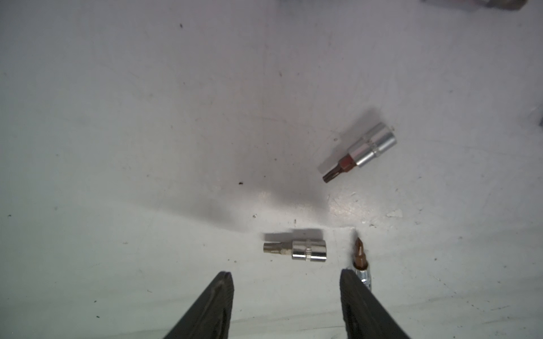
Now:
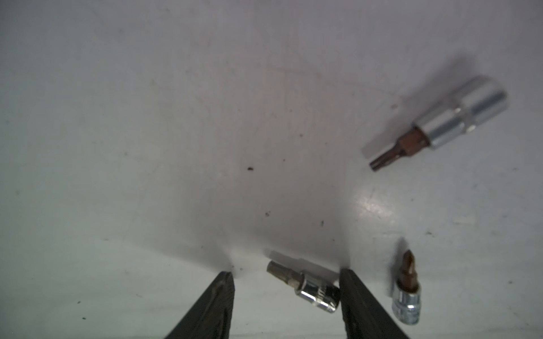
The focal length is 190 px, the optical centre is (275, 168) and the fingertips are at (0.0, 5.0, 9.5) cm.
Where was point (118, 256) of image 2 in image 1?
[133, 257]
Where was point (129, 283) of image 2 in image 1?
[142, 280]
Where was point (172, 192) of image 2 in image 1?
[181, 202]
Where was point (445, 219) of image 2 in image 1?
[381, 213]
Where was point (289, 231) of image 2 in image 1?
[271, 228]
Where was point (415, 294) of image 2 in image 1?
[365, 270]
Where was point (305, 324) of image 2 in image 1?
[289, 306]
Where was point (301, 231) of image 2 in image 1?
[280, 227]
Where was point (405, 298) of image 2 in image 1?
[359, 274]
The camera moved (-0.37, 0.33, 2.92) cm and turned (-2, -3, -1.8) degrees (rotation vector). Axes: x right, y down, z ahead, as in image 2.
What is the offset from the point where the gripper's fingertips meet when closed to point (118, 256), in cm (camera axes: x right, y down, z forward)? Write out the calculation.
In image 1: (133, 257)
Lens distortion: small
Corrected for the turn = (133, 257) rotated by (2, 3, 1.8) degrees = (147, 242)
Parallax in x = 147 - 118 = 29 px
Pixels from centre = 147 - 275 = -128 px
Depth = (focal length * move right - pixels from centre * move ahead) / parallax = (190 * (-0.37) - (-128) * 2.92) / 29 = (-70.3 - (-373.76)) / 29 = 303.46 / 29 = 10.5 cm
Right of the camera ≈ -8.8 cm
Down from the camera ≈ 4.6 cm
From the fingertips = (right, down, depth) - fingertips = (-8.8, 4.6, 10.5) - (0.0, 5.0, 9.5) = (-8.8, -0.4, 1.0) cm
Between the fingers? no
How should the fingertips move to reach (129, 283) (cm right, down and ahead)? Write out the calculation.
In image 1: (142, 280)
Lens distortion: small
Corrected for the turn = (142, 280) rotated by (2, 3, 1.8) degrees = (155, 264)
Parallax in x = 155 - 129 = 26 px
Pixels from centre = 155 - 275 = -120 px
Depth = (focal length * move right - pixels from centre * move ahead) / parallax = (190 * (-0.37) - (-120) * 2.92) / 26 = (-70.3 - (-350.4)) / 26 = 280.1 / 26 = 10.8 cm
Right of the camera ≈ -8.3 cm
Down from the camera ≈ 6.1 cm
From the fingertips = (right, down, depth) - fingertips = (-8.3, 6.1, 10.8) - (0.0, 5.0, 9.5) = (-8.3, 1.1, 1.3) cm
Between the fingers? no
